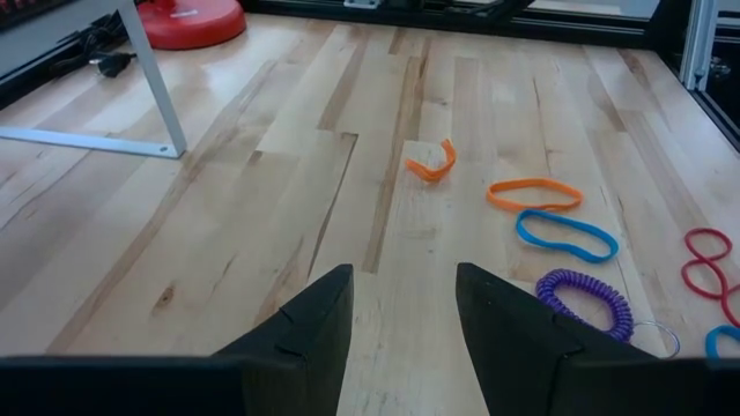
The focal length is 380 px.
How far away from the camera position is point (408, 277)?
250 millimetres

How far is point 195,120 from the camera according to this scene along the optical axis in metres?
0.374

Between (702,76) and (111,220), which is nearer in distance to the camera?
(111,220)

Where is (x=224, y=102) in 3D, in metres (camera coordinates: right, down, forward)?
(-0.159, -0.117, 0.399)

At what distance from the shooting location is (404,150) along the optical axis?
13.67 inches

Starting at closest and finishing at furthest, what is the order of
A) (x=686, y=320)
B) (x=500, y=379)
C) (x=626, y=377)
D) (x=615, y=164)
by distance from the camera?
(x=626, y=377), (x=500, y=379), (x=686, y=320), (x=615, y=164)

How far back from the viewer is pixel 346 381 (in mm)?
202

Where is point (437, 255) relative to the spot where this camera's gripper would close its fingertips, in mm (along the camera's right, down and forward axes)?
(35, 12, 154)

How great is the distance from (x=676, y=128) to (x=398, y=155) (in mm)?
300

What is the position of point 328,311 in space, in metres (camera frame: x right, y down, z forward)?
(-0.009, 0.020, 0.073)

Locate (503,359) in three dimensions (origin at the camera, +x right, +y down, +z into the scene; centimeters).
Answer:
(2.7, 3.1, 7.8)

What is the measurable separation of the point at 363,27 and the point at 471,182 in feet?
1.151

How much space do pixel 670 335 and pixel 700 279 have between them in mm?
61

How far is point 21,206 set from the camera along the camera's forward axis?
0.286 metres

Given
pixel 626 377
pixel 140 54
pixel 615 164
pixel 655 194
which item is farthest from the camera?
pixel 615 164

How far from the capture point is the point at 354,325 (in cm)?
22.6

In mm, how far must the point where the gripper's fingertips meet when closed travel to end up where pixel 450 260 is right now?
158

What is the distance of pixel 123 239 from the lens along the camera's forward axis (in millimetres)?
266

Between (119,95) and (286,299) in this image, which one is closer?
(286,299)

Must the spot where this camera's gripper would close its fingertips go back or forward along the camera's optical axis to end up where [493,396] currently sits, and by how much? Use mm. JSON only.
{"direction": "back", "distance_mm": 26}

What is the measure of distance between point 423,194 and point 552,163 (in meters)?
0.129

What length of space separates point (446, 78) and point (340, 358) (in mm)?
422

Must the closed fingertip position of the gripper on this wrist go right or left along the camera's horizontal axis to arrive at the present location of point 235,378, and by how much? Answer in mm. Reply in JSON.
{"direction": "left", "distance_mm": 23}

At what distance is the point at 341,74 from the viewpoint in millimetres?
448

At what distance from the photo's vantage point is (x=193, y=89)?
41.7 cm

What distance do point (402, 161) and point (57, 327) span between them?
26.9 centimetres

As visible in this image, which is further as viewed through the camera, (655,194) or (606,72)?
(606,72)
